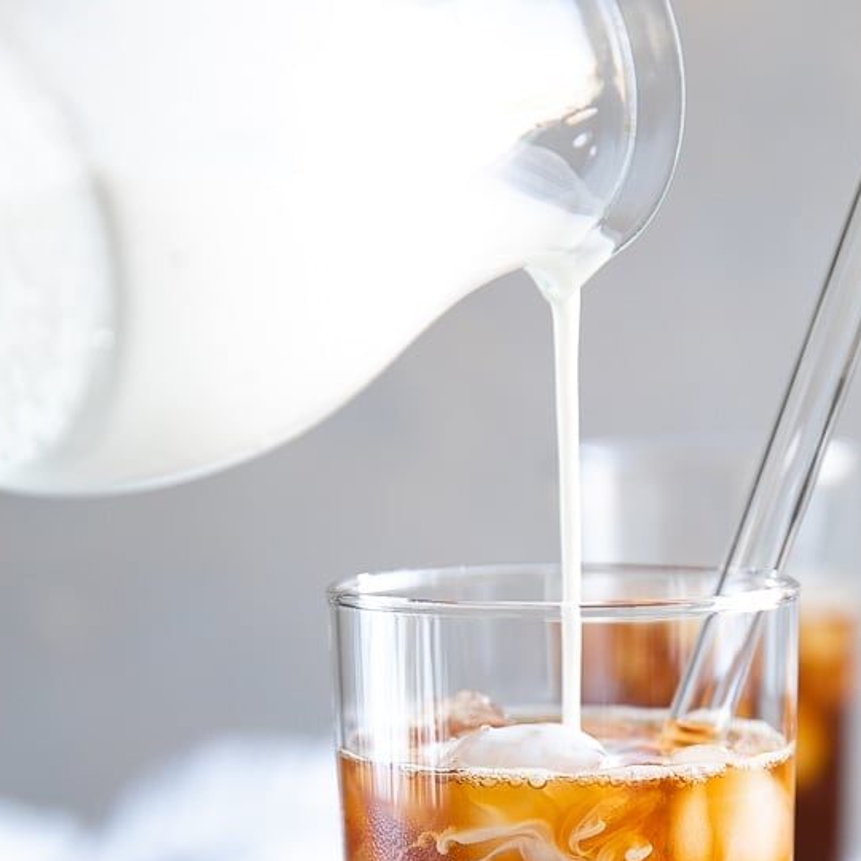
(1) How long do you think the glass rim @ 550,600 is in cm? No need to be exact. Say it as you would aloud.
Solution: seven centimetres
